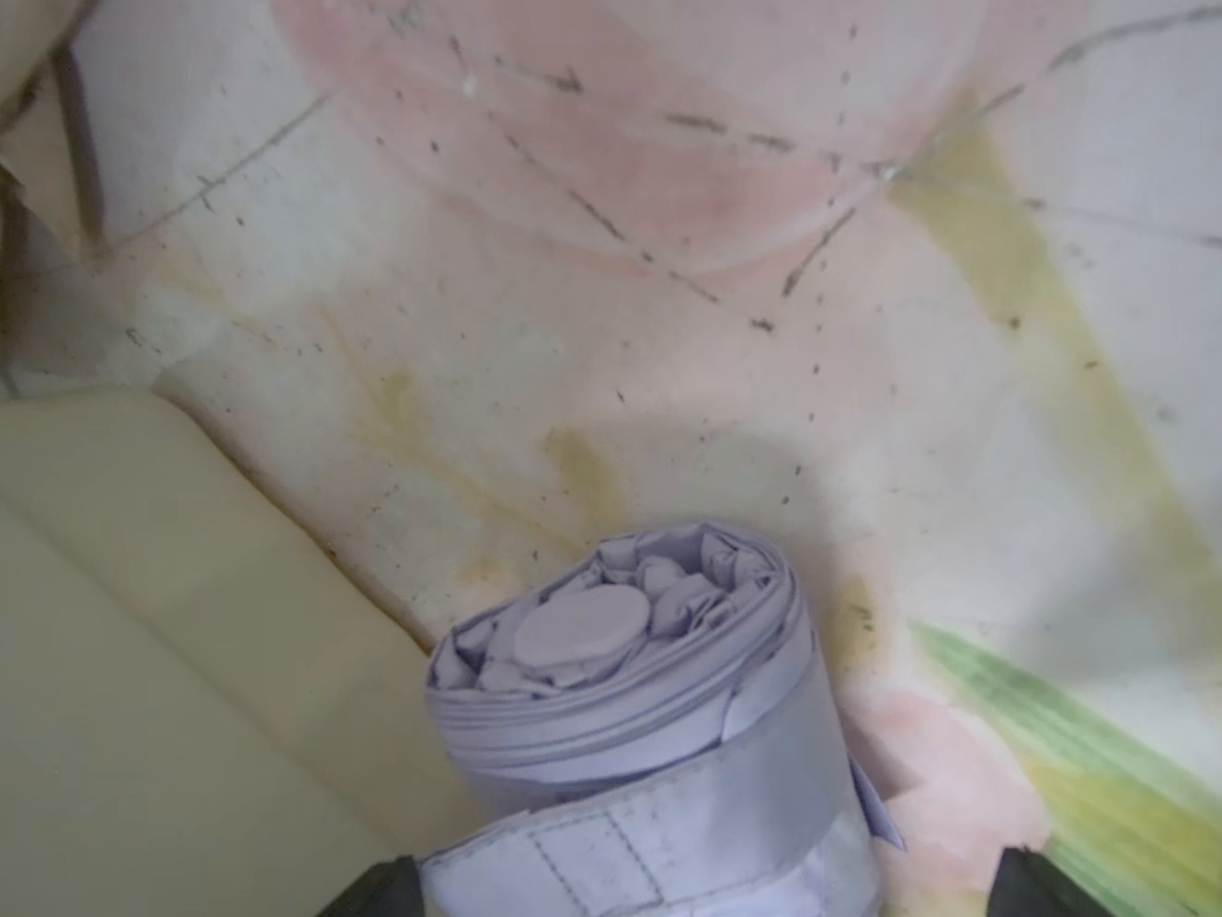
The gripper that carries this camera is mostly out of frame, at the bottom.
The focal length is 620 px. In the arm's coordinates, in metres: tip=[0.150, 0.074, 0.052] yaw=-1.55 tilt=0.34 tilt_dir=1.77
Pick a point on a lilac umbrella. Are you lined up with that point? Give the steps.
Lilac umbrella: at (664, 764)
Spot straight below the gripper: (713, 859)
Error right in the image: about -0.009 m
Error up in the image: about 0.017 m
Image right, in the arm's axes = (cos(yaw), sin(yaw)) = (cos(-1.55), sin(-1.55)) = (0.021, -1.000)
Image up, in the arm's axes = (-sin(yaw), cos(yaw)) = (1.000, 0.021)
Move = error right * image right + error up * image up = -0.009 * (0.021, -1.000) + 0.017 * (1.000, 0.021) = (0.017, 0.009) m
Target = tip + move = (0.150, 0.074) + (0.017, 0.009) = (0.167, 0.083) m
Distance to move = sqrt(0.017^2 + 0.009^2) = 0.019 m
Lined up (within 0.02 m)? 0.019 < 0.02, so yes
